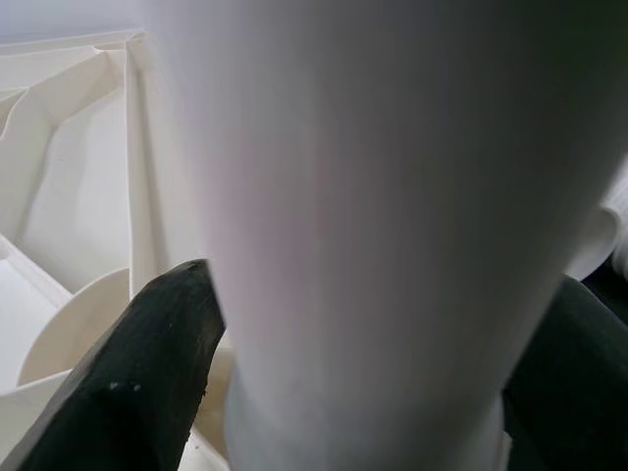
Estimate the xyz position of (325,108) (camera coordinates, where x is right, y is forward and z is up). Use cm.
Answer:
(0.1, 4.3, 1.3)

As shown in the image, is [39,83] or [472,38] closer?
[472,38]

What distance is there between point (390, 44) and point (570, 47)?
1.9 cm

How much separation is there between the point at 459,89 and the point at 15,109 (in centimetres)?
30.5

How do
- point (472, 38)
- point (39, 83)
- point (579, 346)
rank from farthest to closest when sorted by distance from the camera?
point (39, 83)
point (579, 346)
point (472, 38)

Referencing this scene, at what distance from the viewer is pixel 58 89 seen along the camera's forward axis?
0.295m

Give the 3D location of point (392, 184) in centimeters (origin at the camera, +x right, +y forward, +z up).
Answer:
(0.8, 4.1, 0.5)

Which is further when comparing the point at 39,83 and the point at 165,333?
the point at 39,83

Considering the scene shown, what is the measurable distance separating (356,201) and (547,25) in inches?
0.98

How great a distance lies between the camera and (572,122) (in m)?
0.045

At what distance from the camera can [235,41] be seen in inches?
2.96

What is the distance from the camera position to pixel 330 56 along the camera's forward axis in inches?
1.64

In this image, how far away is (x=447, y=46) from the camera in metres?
0.037

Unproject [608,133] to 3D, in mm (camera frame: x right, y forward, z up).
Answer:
(41, 55, 13)

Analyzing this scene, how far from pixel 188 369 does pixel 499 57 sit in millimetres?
59

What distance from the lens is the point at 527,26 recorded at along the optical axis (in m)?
0.037

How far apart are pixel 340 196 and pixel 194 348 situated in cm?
3.8

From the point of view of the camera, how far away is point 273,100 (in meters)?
0.050

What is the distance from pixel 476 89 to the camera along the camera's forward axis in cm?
3.8

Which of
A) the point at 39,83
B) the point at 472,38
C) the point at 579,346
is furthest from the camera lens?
the point at 39,83

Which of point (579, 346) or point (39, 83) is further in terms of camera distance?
point (39, 83)

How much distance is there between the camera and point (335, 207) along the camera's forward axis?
0.044 meters

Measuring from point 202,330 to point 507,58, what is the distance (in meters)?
0.058
